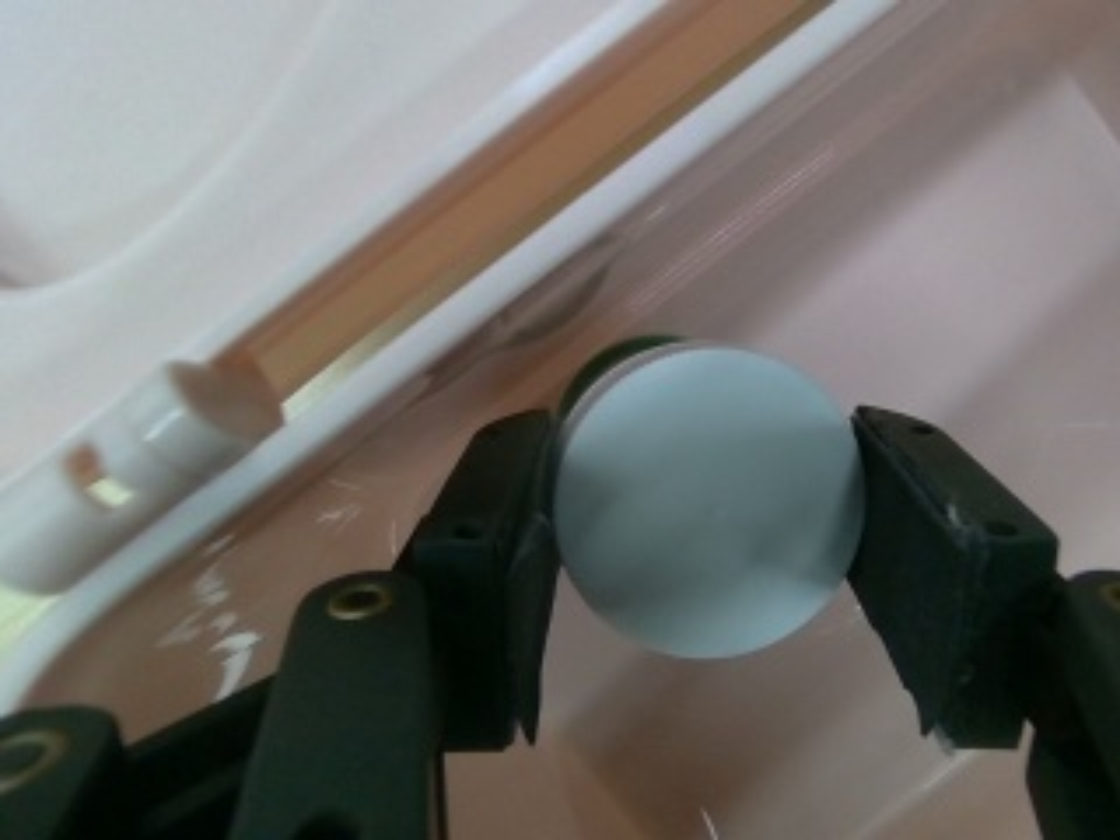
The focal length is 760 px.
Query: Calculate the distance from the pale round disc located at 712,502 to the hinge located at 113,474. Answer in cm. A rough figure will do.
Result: 6cm
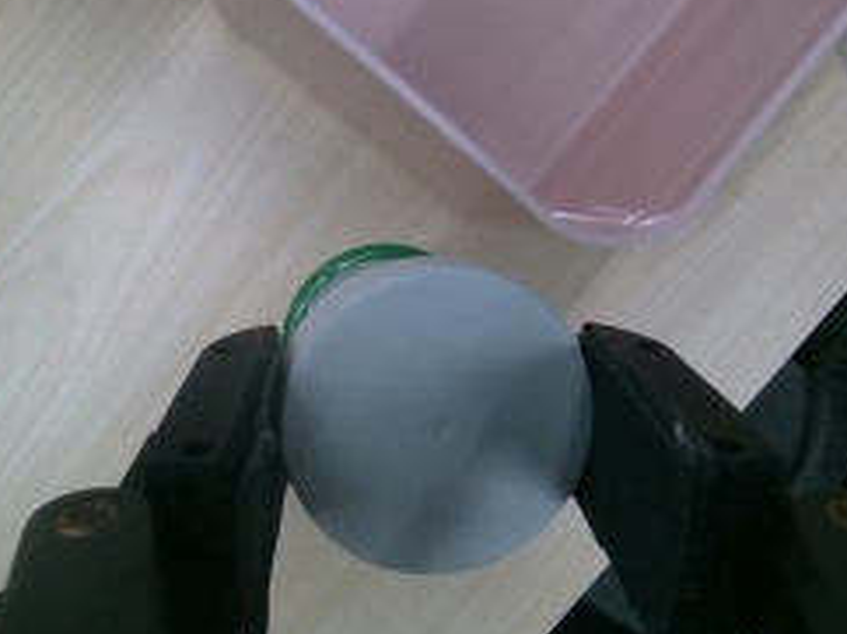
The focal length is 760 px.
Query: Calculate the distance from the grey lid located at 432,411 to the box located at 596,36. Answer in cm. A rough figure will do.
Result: 24cm
